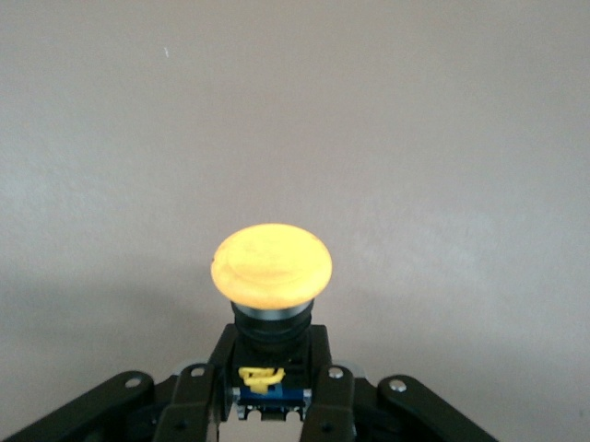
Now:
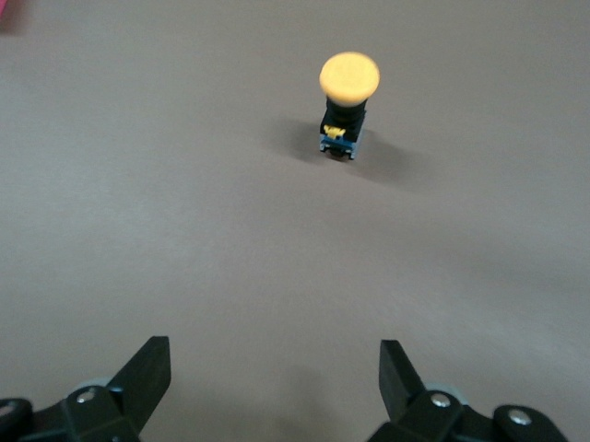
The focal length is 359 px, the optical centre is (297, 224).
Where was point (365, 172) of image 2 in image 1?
hidden
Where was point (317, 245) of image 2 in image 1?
hidden
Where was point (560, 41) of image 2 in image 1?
[474, 109]
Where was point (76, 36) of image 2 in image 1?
out of view
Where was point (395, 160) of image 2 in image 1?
hidden
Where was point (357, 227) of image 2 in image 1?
hidden
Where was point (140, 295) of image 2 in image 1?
out of view
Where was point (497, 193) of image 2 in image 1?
[420, 311]
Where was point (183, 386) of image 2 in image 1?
out of view
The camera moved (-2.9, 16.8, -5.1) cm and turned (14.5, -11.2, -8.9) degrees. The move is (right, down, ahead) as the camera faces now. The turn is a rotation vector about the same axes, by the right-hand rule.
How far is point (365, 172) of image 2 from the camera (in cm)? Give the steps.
In image 1: hidden, so can't triangulate
Depth ~ 28.4 cm
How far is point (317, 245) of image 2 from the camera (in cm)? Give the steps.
In image 1: hidden, so can't triangulate
Depth ~ 26.5 cm
